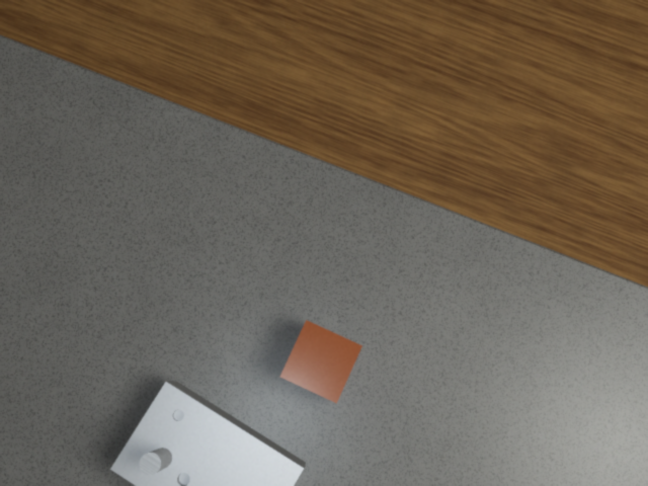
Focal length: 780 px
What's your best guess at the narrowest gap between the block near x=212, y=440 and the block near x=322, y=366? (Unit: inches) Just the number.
2
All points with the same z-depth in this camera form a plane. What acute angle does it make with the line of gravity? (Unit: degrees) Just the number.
80
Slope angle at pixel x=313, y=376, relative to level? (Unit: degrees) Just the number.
0
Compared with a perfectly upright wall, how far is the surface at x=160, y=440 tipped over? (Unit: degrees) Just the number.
90
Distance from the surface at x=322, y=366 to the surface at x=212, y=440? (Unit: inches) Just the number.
4
